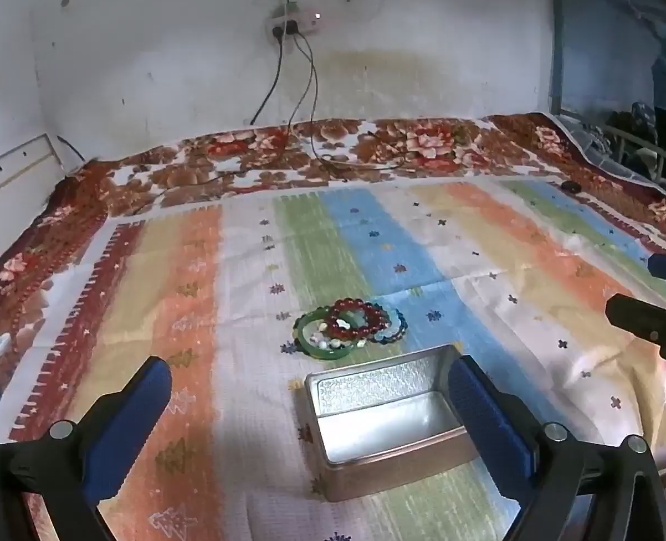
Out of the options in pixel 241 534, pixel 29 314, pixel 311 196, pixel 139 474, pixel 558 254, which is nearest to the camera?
pixel 241 534

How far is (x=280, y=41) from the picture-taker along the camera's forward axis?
0.94 meters

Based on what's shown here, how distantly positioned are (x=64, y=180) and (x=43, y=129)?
0.26 meters

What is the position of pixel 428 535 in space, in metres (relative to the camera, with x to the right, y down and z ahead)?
(0.081, 0.211, 0.204)

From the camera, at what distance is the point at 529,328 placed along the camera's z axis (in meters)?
0.40

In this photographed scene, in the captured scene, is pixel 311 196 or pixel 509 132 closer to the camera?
pixel 311 196

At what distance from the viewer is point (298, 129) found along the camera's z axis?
1.09m

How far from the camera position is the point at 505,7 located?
38.05 inches

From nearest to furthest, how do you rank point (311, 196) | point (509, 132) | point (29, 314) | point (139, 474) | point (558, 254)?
point (139, 474), point (29, 314), point (558, 254), point (311, 196), point (509, 132)

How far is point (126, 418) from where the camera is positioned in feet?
0.24

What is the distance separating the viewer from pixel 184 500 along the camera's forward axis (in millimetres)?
219

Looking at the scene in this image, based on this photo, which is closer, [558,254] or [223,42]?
[558,254]

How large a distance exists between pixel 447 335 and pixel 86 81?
1.35m

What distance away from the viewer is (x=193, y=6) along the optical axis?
2.685 feet

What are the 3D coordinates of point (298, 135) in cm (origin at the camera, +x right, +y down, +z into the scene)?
(-11.0, -45.4, 107.8)

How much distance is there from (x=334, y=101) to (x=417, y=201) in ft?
1.98

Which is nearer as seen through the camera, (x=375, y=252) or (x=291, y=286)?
(x=291, y=286)

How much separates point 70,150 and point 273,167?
0.84 m

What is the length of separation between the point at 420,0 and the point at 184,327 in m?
1.30

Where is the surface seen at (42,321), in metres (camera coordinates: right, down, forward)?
(-0.473, 0.088, 0.403)

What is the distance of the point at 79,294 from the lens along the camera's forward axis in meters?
0.47

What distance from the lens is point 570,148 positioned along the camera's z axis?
1.07m

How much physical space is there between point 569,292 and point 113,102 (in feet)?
4.62
